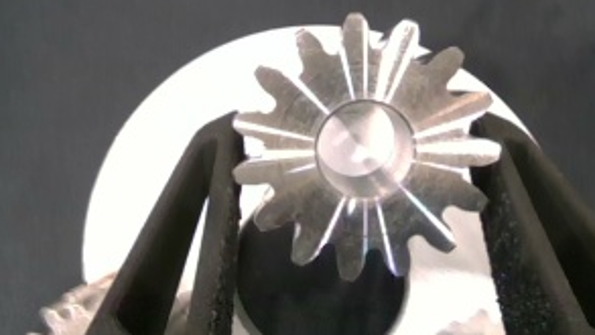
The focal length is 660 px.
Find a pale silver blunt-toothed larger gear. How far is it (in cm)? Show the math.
Position in the image: (372, 151)
Edge pixels: (362, 16), (370, 248)
Span in pixels = √((370 − 362)² + (248 − 16)²) = 232 px
Real span ≈ 3.7 cm
Distance from the camera = focal length × real span / span in pixels = 660 × 3.7 / 232 = 10.5 cm
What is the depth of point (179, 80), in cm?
18.5
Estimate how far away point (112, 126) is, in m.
0.198
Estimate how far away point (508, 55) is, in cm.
17.6
